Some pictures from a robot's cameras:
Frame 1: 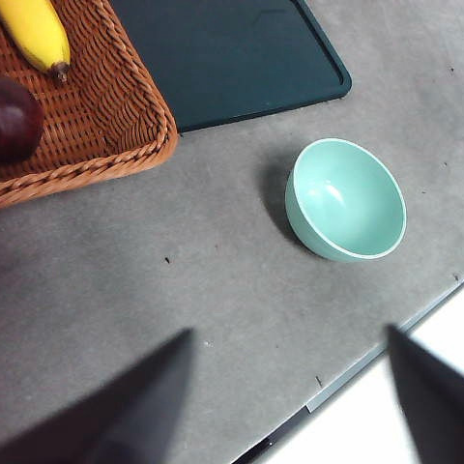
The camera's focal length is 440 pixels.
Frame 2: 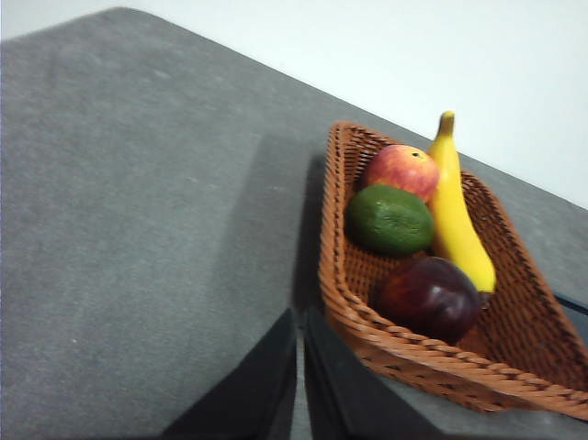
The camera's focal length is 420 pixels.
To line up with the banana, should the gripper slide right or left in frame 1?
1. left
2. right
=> 1
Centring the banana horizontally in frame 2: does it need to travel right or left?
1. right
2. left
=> 2
